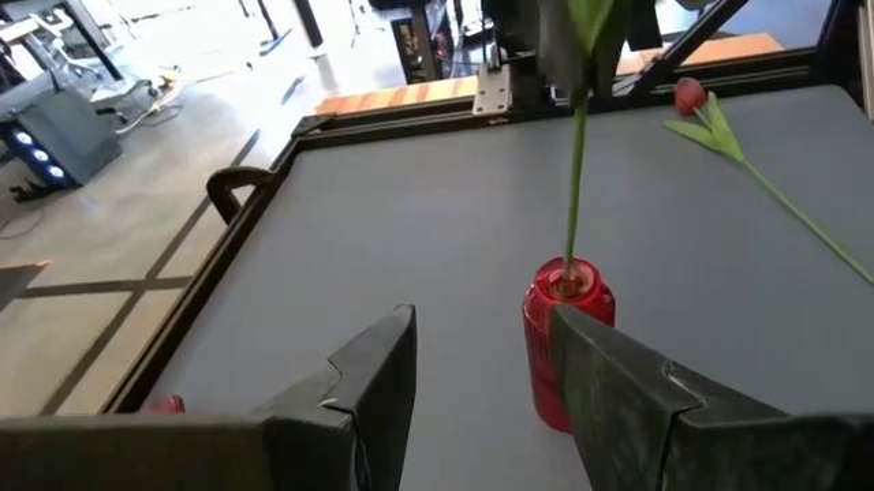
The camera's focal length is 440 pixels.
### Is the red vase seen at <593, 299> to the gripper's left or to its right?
Right

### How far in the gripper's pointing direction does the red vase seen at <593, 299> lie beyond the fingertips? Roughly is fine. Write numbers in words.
Eleven centimetres

